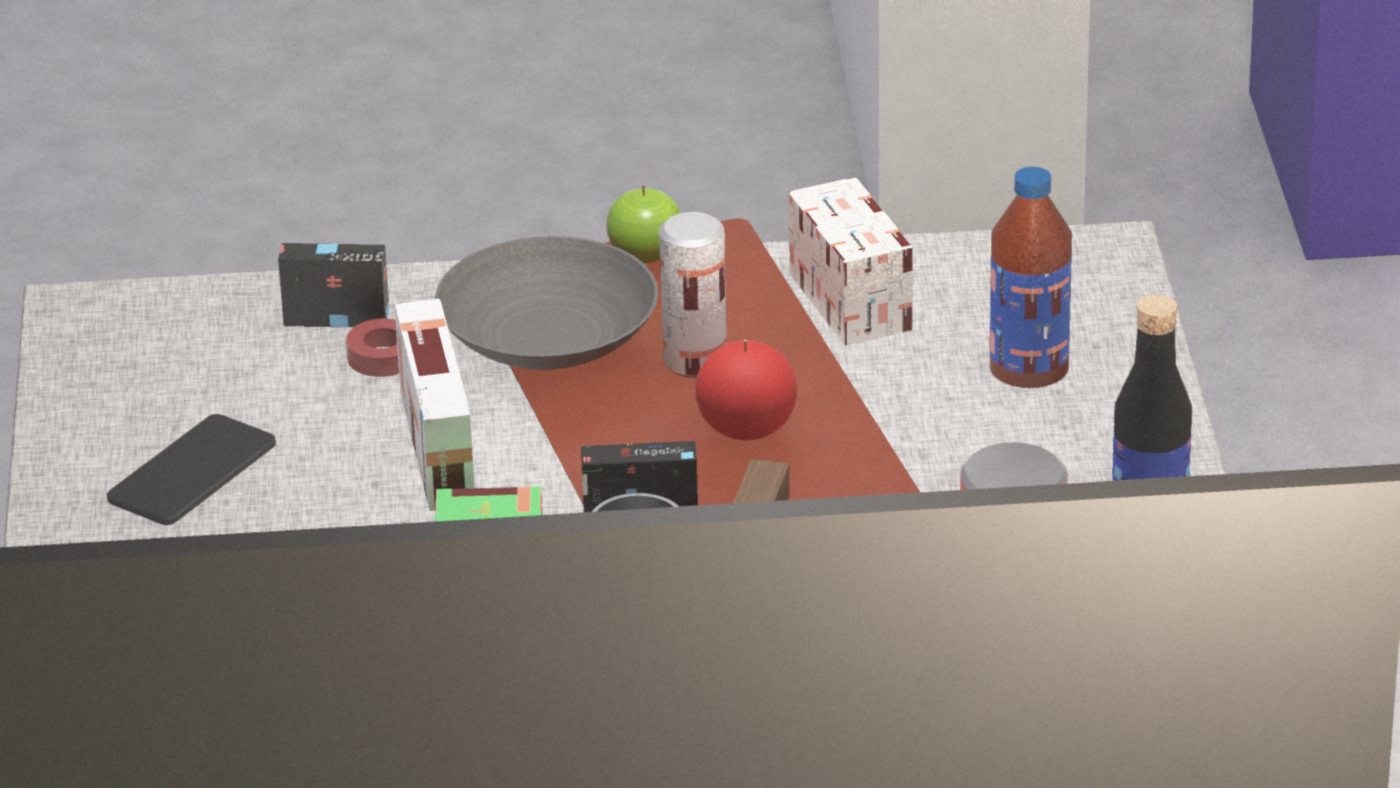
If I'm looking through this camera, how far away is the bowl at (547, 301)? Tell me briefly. Maybe 4.12 metres.
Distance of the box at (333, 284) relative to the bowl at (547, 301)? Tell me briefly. Roughly 0.18 metres.
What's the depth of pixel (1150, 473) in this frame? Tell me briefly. Approximately 3.73 metres.
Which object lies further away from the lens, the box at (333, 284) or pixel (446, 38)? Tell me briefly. Pixel (446, 38) is deeper.
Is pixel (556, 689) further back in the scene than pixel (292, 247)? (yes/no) no
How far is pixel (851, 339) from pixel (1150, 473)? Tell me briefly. It comes to 0.41 metres.
